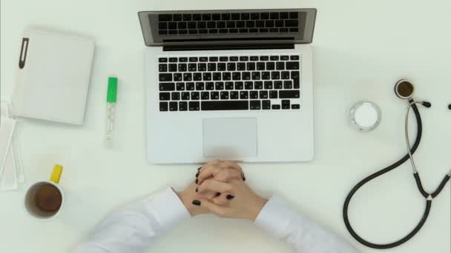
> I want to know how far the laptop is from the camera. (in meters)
About 1.25 m
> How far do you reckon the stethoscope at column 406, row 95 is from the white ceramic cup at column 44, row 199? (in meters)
About 0.73 m
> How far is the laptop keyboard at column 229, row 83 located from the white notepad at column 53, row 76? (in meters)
About 0.34 m
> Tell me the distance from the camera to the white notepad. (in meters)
About 1.25 m
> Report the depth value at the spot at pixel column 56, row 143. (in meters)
About 1.28 m
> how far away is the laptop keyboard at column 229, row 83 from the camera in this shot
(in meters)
About 1.25 m
